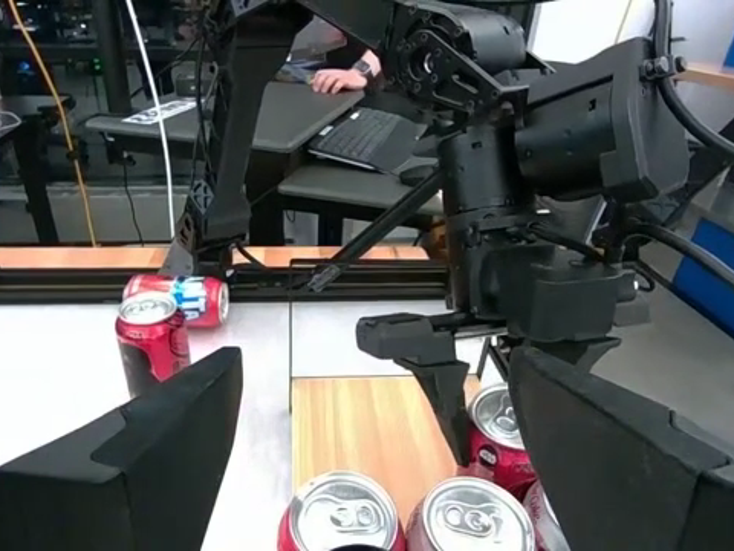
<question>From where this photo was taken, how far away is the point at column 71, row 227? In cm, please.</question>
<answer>~244.4 centimetres</answer>
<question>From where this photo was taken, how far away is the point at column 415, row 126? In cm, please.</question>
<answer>~130.5 centimetres</answer>
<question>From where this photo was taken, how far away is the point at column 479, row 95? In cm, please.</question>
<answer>~28.5 centimetres</answer>
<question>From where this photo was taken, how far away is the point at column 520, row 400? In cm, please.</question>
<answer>~10.3 centimetres</answer>
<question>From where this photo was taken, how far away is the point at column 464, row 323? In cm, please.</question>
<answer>~30.4 centimetres</answer>
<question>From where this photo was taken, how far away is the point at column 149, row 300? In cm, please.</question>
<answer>~46.6 centimetres</answer>
